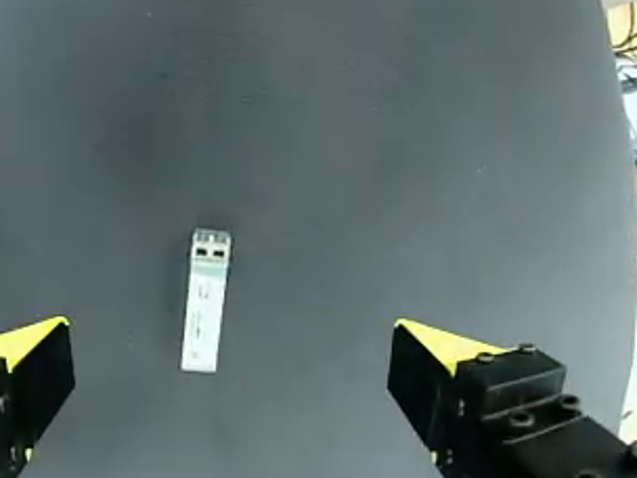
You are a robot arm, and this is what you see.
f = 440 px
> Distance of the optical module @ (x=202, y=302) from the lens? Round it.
Somewhere near 6 in.
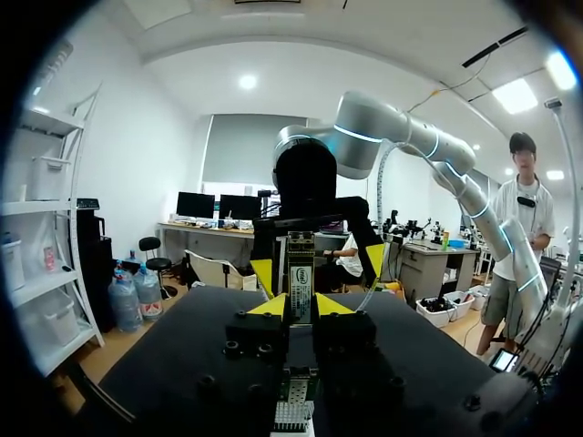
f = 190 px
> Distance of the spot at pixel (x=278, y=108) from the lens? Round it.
Somewhere near 103 in.
